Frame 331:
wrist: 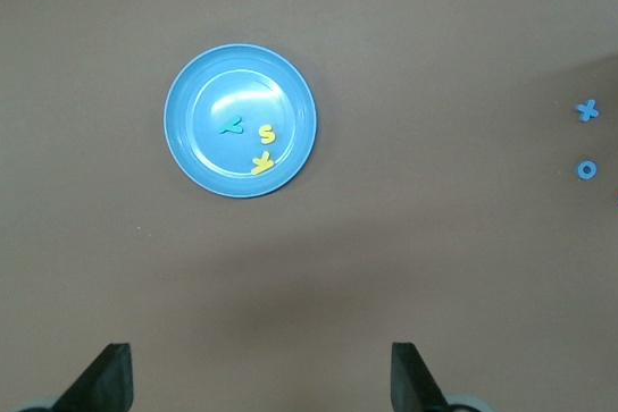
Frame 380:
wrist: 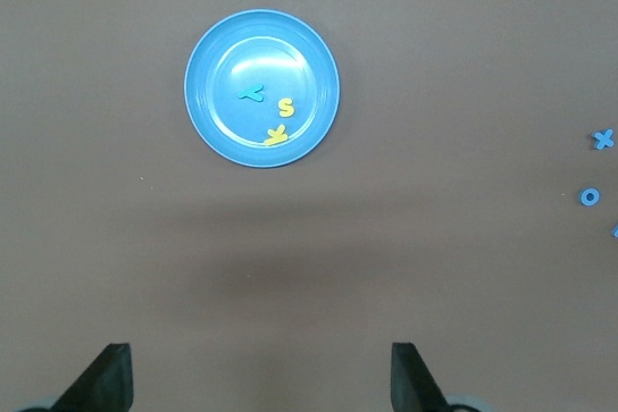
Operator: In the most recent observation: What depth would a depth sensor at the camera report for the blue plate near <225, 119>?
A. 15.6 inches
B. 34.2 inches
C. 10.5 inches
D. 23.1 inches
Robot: D. 23.1 inches
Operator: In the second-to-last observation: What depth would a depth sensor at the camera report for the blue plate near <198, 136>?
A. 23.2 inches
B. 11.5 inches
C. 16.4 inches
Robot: A. 23.2 inches
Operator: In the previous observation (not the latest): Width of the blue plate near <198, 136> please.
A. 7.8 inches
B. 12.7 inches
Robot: A. 7.8 inches
